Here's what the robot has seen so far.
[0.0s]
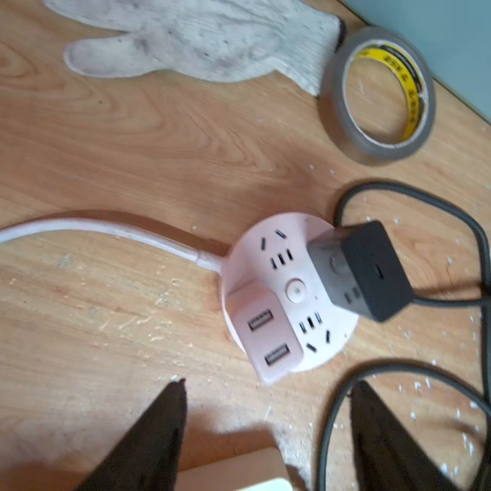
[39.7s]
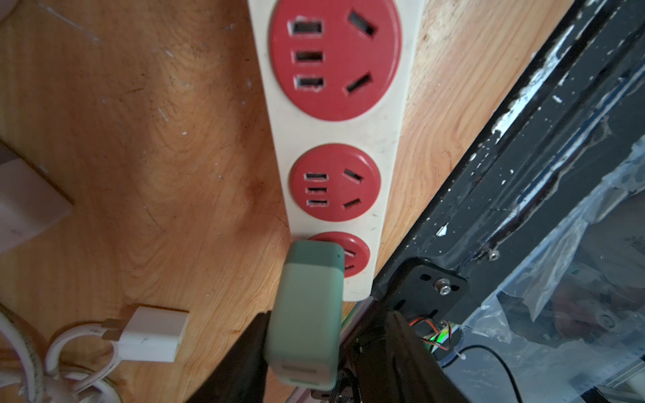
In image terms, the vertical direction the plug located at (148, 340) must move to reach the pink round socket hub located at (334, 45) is up.
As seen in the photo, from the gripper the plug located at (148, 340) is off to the left.
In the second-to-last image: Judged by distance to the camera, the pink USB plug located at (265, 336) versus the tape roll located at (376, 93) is closer.
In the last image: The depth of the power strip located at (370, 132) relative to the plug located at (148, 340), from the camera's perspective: closer.
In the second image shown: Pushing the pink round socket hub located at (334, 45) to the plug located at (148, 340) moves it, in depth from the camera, farther
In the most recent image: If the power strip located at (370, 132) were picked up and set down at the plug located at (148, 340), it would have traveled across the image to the left.
